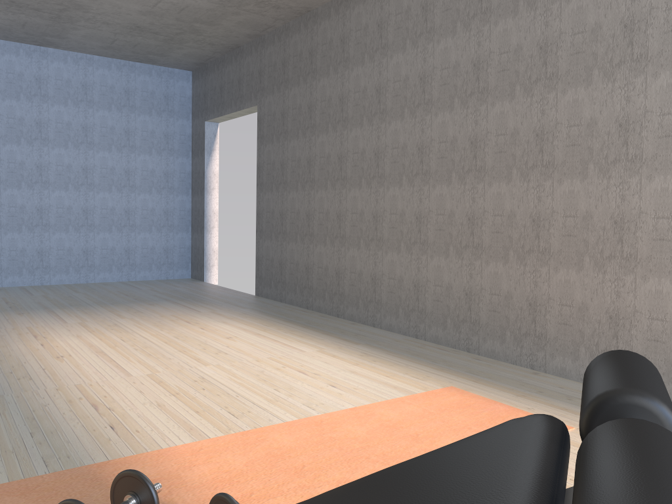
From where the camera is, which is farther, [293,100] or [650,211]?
[293,100]

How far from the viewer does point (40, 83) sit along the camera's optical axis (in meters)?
6.72

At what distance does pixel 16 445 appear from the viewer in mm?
2200

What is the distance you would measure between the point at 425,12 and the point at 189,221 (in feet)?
15.5

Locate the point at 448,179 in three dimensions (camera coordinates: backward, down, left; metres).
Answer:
(-3.99, -0.50, -0.77)

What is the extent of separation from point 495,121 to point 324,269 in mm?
2178

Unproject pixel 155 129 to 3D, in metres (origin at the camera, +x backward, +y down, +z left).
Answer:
(-7.51, -1.58, 2.33)

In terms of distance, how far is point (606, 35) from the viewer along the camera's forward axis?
10.0ft

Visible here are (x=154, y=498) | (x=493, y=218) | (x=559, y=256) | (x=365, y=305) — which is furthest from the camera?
(x=365, y=305)

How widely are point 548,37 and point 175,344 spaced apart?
3019mm

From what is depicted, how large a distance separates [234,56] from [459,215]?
395 cm

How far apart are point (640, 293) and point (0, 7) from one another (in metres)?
5.84

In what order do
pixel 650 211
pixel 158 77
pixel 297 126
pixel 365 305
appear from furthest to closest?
pixel 158 77, pixel 297 126, pixel 365 305, pixel 650 211

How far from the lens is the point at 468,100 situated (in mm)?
3832

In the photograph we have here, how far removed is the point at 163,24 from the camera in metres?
5.83

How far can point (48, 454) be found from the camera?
2129mm

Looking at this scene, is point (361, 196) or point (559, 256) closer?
point (559, 256)

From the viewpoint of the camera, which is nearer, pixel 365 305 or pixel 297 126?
pixel 365 305

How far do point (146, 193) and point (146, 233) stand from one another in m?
0.52

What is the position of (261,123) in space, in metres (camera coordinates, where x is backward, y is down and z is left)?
(-6.18, -1.37, 0.79)

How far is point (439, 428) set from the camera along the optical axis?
2.46 m

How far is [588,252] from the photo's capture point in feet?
10.4

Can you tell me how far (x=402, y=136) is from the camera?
4.36 meters
